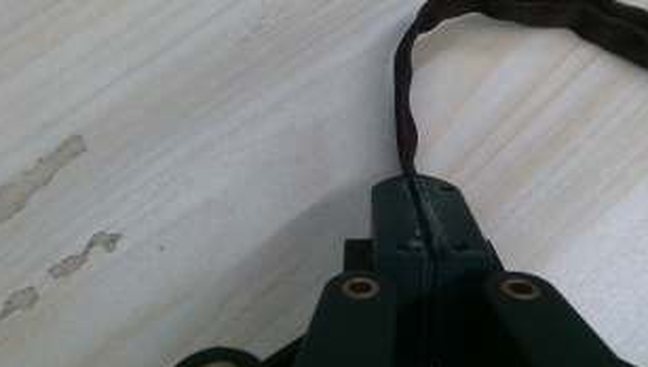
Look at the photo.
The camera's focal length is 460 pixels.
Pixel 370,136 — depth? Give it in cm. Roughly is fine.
~12 cm.

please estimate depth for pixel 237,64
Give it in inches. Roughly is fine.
~5 in.

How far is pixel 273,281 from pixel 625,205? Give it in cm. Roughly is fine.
~9 cm.

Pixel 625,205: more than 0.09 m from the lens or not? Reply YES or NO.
YES.

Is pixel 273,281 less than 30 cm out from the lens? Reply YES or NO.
YES.

